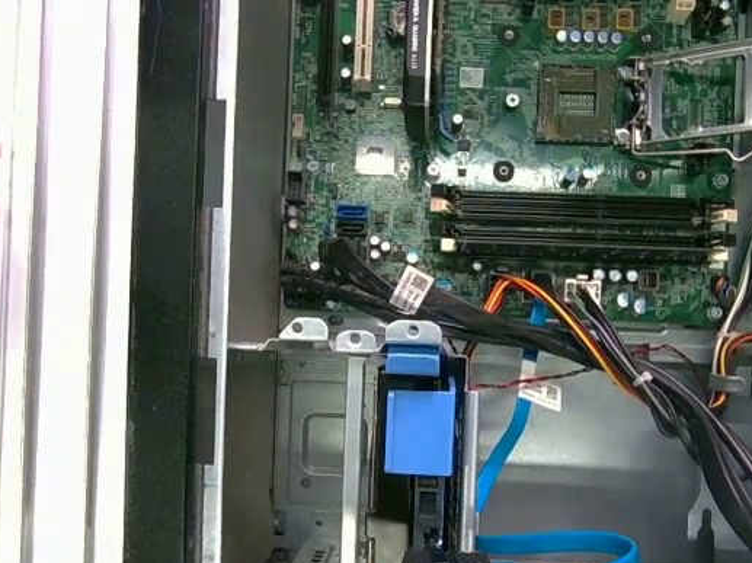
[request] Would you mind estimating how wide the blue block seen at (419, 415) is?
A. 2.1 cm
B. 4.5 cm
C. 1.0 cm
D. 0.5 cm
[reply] A
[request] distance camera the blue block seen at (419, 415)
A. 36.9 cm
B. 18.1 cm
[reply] B
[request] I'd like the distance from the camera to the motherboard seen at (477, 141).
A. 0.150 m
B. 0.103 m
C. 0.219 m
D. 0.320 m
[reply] D
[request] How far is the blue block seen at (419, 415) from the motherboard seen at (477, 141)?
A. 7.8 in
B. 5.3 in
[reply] A
